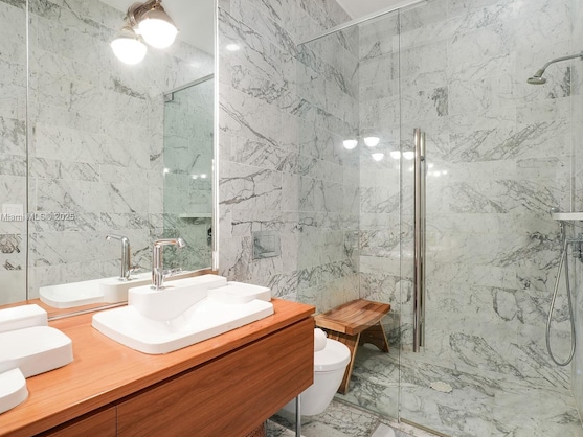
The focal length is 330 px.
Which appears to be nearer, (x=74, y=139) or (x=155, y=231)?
(x=74, y=139)

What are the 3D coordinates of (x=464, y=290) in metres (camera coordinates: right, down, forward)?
(0.95, 0.40, 1.90)

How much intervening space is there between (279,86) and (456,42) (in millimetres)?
1010

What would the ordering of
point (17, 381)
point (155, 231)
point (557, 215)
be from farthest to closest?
point (557, 215) > point (155, 231) > point (17, 381)

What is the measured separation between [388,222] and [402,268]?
0.28m

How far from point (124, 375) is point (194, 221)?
0.89m

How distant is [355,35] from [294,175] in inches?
36.8

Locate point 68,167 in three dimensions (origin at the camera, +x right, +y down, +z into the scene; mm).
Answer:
(-765, -174, 1103)

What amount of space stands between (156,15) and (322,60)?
3.90ft

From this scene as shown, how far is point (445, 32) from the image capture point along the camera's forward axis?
1.90 meters

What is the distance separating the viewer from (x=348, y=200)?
212 centimetres

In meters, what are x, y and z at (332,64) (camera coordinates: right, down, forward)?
(0.26, -1.01, 2.19)

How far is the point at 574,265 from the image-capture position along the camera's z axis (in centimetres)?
183

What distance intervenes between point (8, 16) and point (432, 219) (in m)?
1.99

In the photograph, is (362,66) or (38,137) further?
(362,66)

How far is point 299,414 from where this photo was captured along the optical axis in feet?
4.85

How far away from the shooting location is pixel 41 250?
1054mm

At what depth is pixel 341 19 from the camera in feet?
8.72

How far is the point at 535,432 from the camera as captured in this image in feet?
5.71

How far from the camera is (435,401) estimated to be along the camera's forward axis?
1.92 metres

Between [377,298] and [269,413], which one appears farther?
[377,298]

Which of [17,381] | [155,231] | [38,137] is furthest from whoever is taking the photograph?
[155,231]

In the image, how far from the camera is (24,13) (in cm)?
101
